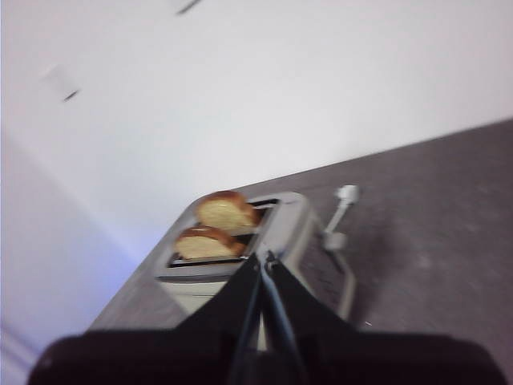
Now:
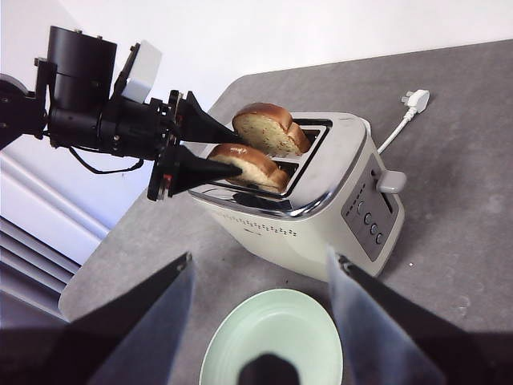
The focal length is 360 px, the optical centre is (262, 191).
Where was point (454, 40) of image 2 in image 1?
[368, 150]
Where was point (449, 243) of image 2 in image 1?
[395, 298]
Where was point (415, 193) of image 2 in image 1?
[360, 264]
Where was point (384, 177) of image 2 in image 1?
[328, 239]
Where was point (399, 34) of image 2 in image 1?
[326, 149]
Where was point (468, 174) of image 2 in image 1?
[399, 242]
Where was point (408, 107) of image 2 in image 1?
[341, 199]
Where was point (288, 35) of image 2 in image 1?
[237, 159]
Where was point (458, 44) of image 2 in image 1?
[372, 153]
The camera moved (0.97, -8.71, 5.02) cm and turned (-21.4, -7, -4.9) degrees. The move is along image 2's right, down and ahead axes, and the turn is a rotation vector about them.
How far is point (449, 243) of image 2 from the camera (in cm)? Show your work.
Same point in image 1: (395, 298)
Lens distortion: small
With the camera's turn undone = (395, 298) rotated by (21.4, 7, 4.9) degrees = (436, 175)
Shift in y = 175 − 243 = -68 px
Pixels from centre = 175 − 191 = -16 px
Depth = (focal length × move down − pixels from centre × move ahead) ÷ shift = (360 × (-8.71) − (-16) × 5.02) ÷ (-68) = (-3135.6 − (-80.32)) ÷ (-68) = -3055.28 ÷ (-68) = 44.9 cm
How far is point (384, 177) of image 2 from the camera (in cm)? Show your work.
Same point in image 1: (328, 239)
Lens distortion: small
With the camera's turn undone = (328, 239) rotated by (21.4, 7, 4.9) degrees = (378, 110)
Shift in y = 110 − 177 = -67 px
Pixels from centre = 110 − 191 = -81 px
Depth = (focal length × move down − pixels from centre × move ahead) ÷ shift = (360 × (-8.71) − (-81) × 5.02) ÷ (-67) = (-3135.6 − (-406.62)) ÷ (-67) = -2728.98 ÷ (-67) = 40.7 cm
